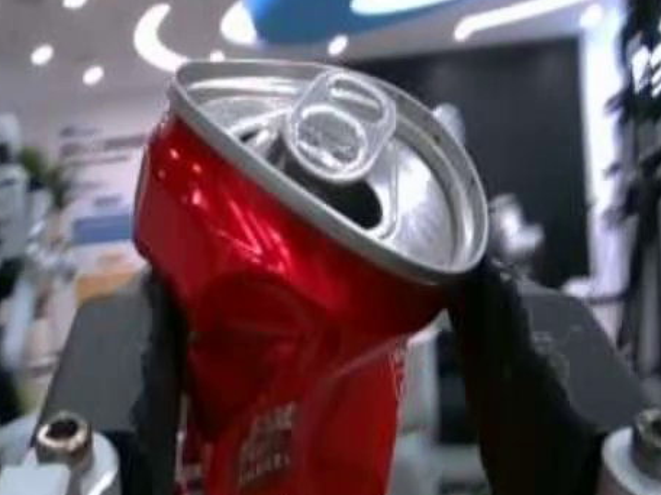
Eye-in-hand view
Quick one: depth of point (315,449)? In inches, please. Looks like 5 in.
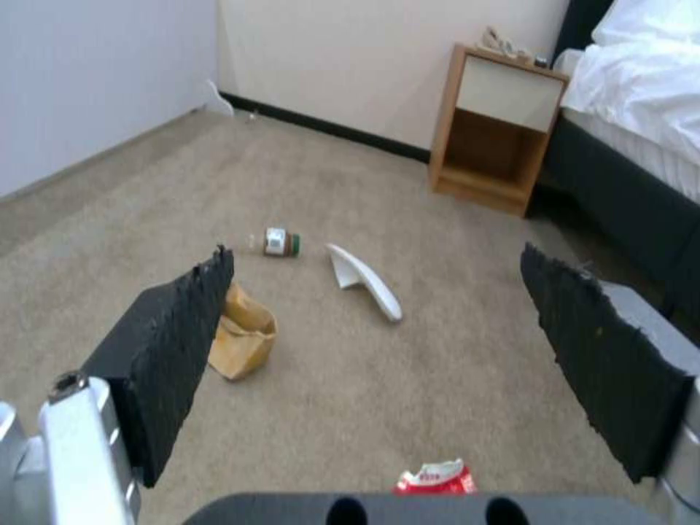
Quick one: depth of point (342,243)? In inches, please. Looks like 42 in.
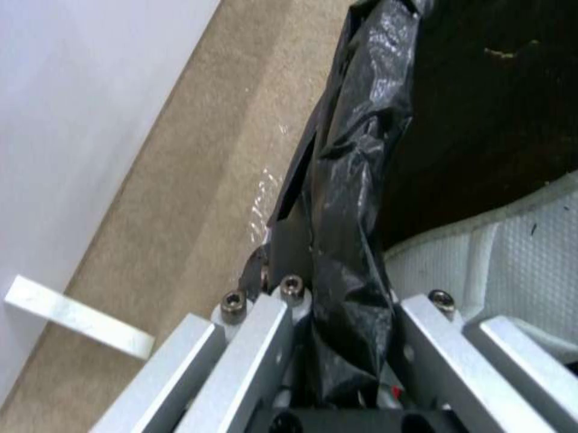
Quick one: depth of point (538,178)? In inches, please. Looks like 8 in.
